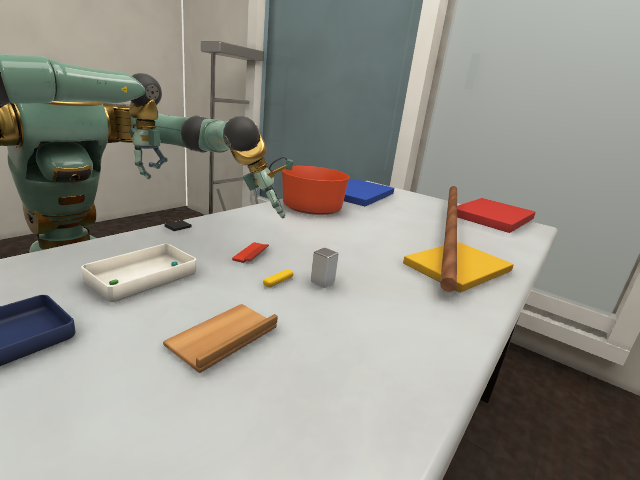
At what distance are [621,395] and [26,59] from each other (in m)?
2.32

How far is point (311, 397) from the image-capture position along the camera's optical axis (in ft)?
1.44

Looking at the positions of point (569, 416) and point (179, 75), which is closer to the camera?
point (569, 416)

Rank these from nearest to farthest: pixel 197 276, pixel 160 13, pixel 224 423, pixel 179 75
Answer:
pixel 224 423, pixel 197 276, pixel 160 13, pixel 179 75

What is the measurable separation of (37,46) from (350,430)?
9.585ft

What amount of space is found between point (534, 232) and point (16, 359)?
130.6 centimetres

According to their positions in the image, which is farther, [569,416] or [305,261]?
[569,416]

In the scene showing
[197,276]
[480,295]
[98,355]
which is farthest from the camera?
[480,295]

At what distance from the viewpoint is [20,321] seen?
506 millimetres

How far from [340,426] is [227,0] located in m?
2.93

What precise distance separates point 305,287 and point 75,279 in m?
0.39

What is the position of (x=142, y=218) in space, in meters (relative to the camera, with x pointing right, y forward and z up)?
(-1.461, 3.041, 0.177)

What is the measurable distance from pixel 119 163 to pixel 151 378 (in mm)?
2882

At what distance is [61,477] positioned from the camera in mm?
323

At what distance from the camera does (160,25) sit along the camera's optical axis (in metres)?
2.80

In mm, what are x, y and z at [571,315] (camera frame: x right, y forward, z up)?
(1124, 1651, -338)

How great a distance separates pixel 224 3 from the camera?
2.59 m

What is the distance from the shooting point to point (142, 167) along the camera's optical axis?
79.7 cm

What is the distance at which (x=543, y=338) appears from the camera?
6.058ft

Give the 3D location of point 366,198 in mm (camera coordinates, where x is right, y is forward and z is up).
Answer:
(159, 1262, 142)

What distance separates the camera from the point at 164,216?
3141 millimetres

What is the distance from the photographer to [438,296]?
28.04 inches
